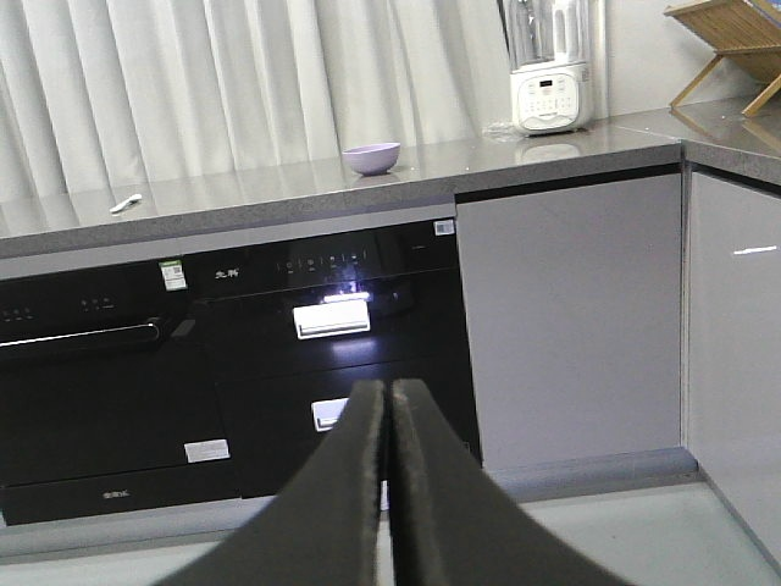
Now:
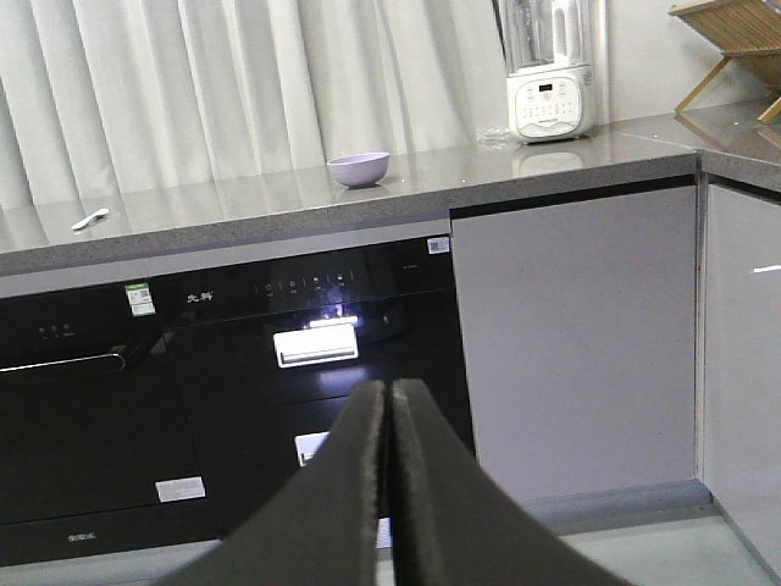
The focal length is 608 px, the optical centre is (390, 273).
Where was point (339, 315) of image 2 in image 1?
[353, 291]
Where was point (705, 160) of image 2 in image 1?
[689, 150]
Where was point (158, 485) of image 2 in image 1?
[186, 446]
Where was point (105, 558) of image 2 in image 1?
[137, 515]
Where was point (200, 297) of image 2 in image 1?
[227, 273]
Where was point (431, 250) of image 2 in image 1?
[437, 232]
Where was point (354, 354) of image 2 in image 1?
[366, 327]
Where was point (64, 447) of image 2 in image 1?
[101, 410]
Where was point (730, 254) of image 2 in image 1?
[710, 236]
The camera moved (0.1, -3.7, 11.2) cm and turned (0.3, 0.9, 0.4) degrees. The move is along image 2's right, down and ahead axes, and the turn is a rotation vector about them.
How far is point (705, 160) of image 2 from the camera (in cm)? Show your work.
Same point in image 1: (689, 150)
Lens distortion: small
Corrected for the turn = (689, 150) rotated by (-0.3, -0.9, -0.4) degrees = (676, 152)
Shift in x = 676 - 705 = -29 px
Pixels from centre = 676 - 390 = 286 px
Depth = (focal length * move right - pixels from centre * move ahead) / shift = (608 * 0.1 - 286 * 11.2) / (-29) = (60.8 - 3203.2) / (-29) = -3142.4 / (-29) = 108.4 cm
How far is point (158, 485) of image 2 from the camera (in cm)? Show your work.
Same point in image 1: (186, 446)
Lens distortion: small
Corrected for the turn = (186, 446) rotated by (-0.3, -0.9, -0.4) degrees = (176, 452)
Shift in y = 452 - 485 = -33 px
Pixels from centre = 452 - 273 = 179 px
Depth = (focal length * move down - pixels from centre * move ahead) / shift = (608 * (-3.7) - 179 * 11.2) / (-33) = (-2249.6 - 2004.8) / (-33) = -4254.4 / (-33) = 128.9 cm
